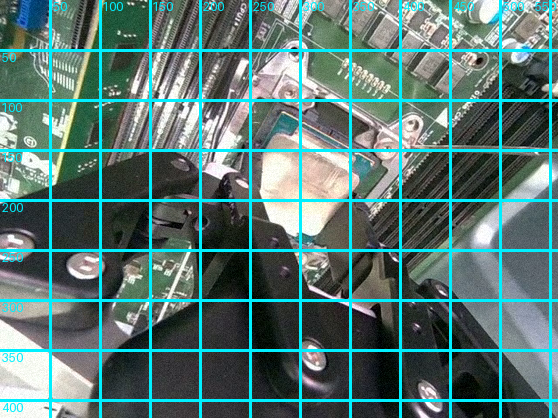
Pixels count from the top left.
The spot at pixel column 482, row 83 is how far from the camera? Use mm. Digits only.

133

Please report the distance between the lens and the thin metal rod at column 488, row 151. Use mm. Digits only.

110

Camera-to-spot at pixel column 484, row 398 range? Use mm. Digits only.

83

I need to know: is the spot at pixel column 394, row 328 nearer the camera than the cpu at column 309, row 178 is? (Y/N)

Y.

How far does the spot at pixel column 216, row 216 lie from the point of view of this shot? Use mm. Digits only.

103

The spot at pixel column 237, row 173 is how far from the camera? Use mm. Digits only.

117

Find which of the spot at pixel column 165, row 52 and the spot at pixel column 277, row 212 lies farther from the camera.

spot at pixel column 277, row 212

